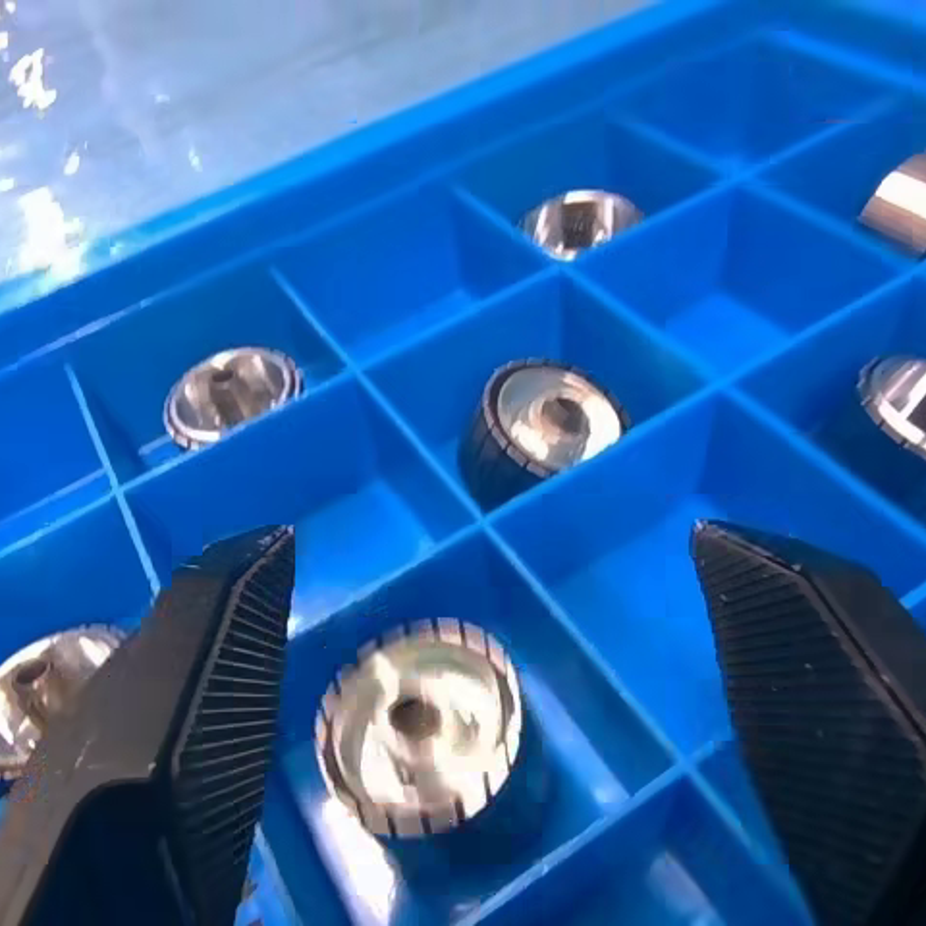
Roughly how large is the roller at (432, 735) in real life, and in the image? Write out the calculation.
Real size: about 3.8 cm
Endpoints: (315, 735), (537, 735)
Apparent size = 537 - 315 = 222 px
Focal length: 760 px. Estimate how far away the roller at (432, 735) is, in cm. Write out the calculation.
Depth = focal length * real size / apparent size = 760 * 3.8 / 222 = 13.0 cm
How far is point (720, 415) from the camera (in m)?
0.16
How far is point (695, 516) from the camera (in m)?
0.17
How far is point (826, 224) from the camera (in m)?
0.18
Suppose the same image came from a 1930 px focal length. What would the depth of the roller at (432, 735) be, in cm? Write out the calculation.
Depth = focal length * real size / apparent size = 1930 * 3.8 / 222 = 33.0 cm
